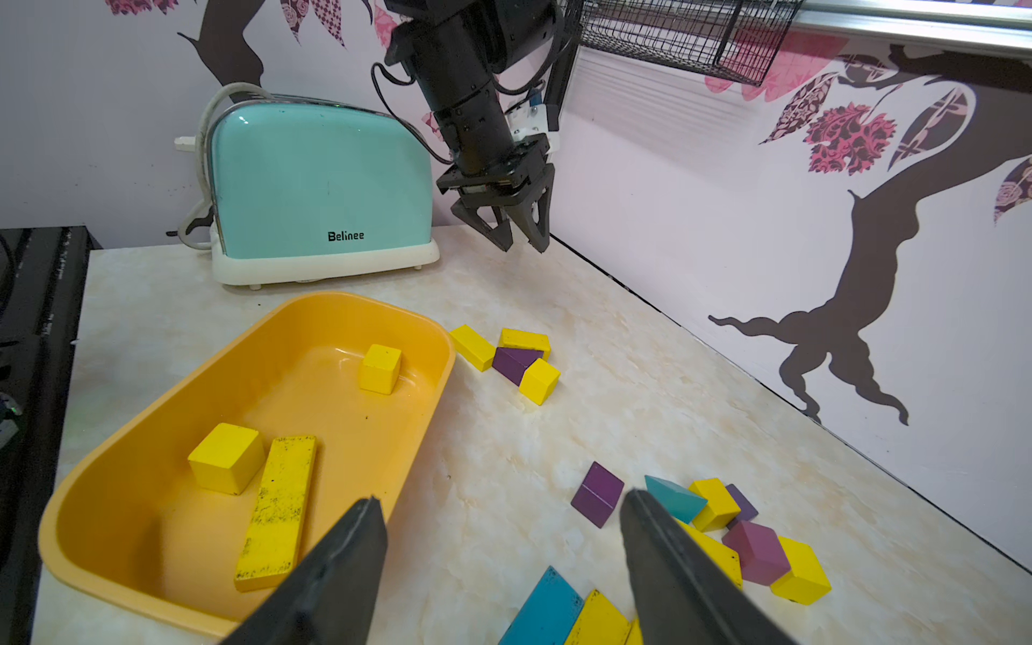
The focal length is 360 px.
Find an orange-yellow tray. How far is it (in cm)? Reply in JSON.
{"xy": [141, 538], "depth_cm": 21.9}
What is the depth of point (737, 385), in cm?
51.6
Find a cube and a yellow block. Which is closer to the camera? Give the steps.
Cube: at (381, 364), depth ≈ 34.0 cm
Yellow block: at (266, 560), depth ≈ 21.5 cm
Compare the depths: 21.5 < 34.0
Closer: yellow block
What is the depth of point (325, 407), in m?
0.324
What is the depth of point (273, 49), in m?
0.465
